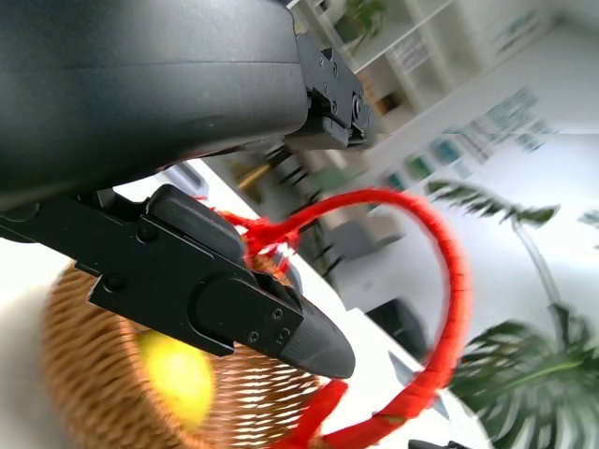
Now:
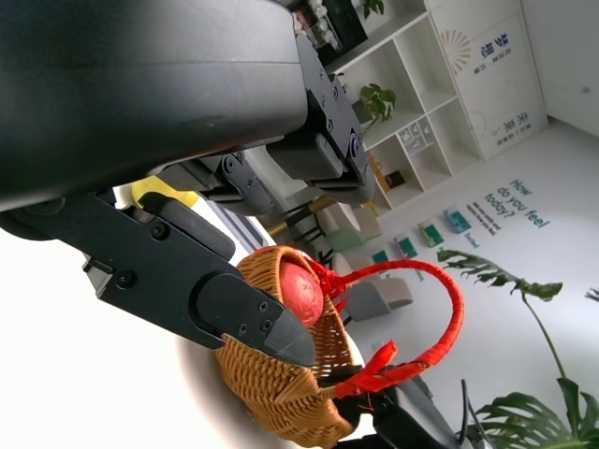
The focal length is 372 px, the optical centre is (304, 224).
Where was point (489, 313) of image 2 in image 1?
[479, 243]
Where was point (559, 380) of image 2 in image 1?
[548, 307]
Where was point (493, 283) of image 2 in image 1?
[482, 214]
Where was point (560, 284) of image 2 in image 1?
[557, 206]
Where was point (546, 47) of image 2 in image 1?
out of view
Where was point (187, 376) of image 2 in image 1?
[15, 400]
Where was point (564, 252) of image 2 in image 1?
[556, 175]
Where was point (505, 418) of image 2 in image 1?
[494, 348]
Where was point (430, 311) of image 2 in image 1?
[420, 246]
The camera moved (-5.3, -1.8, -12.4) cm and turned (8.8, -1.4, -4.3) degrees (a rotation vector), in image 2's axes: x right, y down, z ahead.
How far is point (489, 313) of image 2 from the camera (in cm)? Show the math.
Same point in image 1: (479, 243)
Lens distortion: small
Without the rotation = (479, 243) rotated by (-8.8, 1.4, 4.3) degrees = (490, 316)
Disparity in y = 316 - 313 = 3 px, too small to triangulate
Depth by eye ≈ 282.5 cm
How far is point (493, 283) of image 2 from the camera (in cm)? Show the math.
Same point in image 1: (482, 214)
Lens distortion: small
Without the rotation = (482, 214) rotated by (-8.8, 1.4, 4.3) degrees = (493, 286)
Disparity in y = 286 - 283 = 3 px, too small to triangulate
Depth by eye ≈ 184.7 cm
